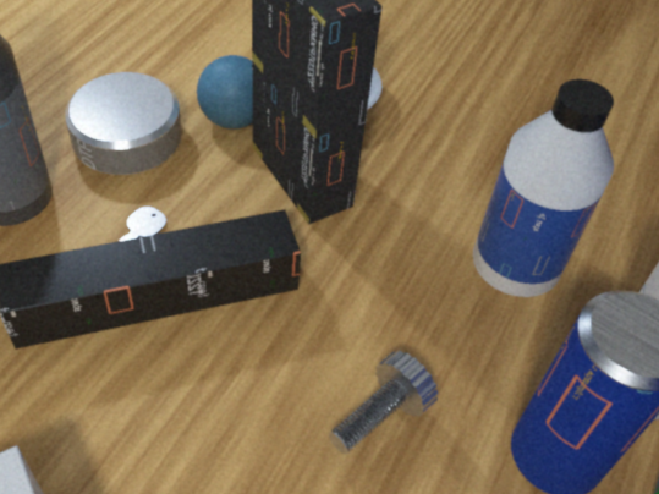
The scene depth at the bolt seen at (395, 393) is 46.2 centimetres.
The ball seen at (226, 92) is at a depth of 58.2 centimetres.
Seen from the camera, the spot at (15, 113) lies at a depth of 48.8 centimetres.
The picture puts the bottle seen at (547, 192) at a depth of 46.6 centimetres.
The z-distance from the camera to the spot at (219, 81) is 58.2 centimetres.
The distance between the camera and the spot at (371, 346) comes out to 51.1 centimetres.
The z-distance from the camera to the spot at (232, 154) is 60.8 centimetres.
